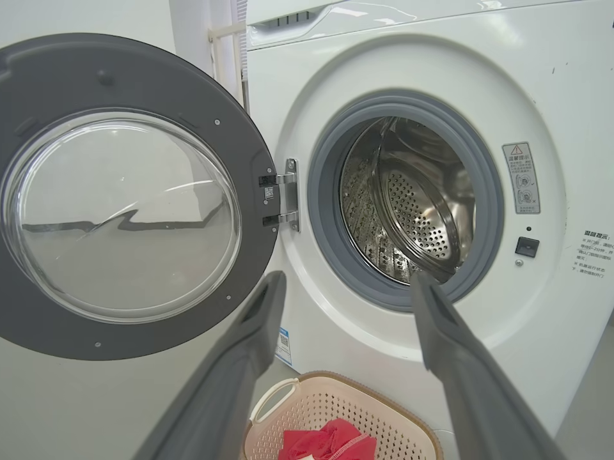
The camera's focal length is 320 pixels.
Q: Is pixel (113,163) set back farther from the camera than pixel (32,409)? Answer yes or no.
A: no
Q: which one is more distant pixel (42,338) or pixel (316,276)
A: pixel (316,276)
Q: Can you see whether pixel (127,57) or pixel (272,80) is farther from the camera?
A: pixel (272,80)
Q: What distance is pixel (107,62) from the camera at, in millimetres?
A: 398
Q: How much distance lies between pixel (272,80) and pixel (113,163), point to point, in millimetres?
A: 278
